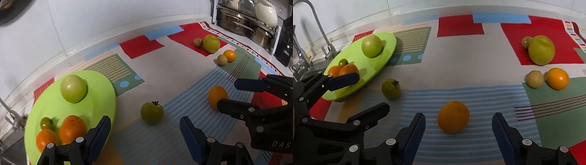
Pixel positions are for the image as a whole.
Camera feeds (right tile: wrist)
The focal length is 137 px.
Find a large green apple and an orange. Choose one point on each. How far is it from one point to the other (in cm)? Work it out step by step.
Large green apple: at (541, 49), depth: about 18.5 cm
Orange: at (453, 117), depth: about 13.3 cm
Offset across the image: about 16.0 cm
Depth offset = 18.5 - 13.3 = 5.2 cm
Distance = sqrt(offset across the image^2 + depth offset^2) = sqrt(16.0^2 + 5.2^2) = 16.8 cm
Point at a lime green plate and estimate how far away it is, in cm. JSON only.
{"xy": [388, 49], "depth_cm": 25.0}
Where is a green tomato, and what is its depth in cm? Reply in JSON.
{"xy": [391, 88], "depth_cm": 17.0}
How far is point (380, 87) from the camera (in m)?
0.20
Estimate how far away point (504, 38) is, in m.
0.27
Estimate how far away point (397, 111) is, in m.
0.17
